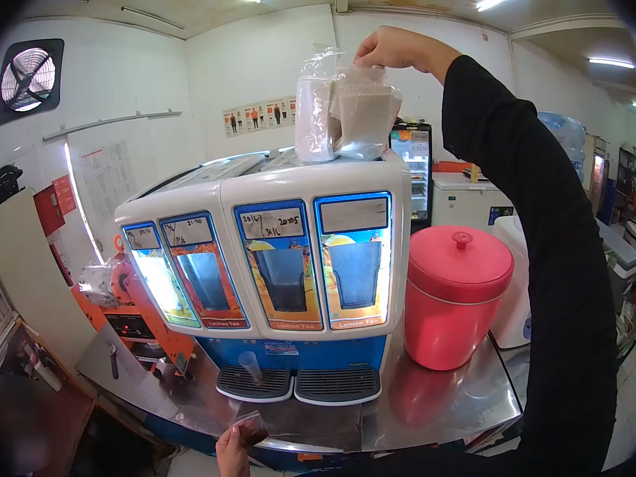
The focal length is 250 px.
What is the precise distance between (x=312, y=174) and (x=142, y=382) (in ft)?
4.117

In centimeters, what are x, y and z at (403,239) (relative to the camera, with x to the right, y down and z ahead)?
(13.3, 0.1, 36.4)

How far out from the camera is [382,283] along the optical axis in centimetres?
40.3

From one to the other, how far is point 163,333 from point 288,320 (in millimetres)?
538

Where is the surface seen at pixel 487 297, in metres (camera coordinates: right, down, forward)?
(0.443, 0.152, 0.515)

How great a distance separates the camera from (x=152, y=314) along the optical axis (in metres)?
0.625

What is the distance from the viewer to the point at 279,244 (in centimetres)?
37.5

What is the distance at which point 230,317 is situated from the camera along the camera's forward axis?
1.521 ft

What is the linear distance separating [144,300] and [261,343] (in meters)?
0.392

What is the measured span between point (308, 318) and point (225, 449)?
1.056ft

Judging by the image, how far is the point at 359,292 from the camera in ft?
1.607

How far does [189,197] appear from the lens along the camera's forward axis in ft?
1.164

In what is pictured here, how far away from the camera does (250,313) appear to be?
0.453 meters

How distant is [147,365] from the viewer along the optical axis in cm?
71.6

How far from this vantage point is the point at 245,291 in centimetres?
43.0

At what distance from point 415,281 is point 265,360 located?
49.6cm

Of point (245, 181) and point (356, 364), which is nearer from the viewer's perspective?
point (245, 181)

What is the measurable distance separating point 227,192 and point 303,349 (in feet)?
1.730

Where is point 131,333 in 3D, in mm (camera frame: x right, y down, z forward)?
(-648, 322, 616)
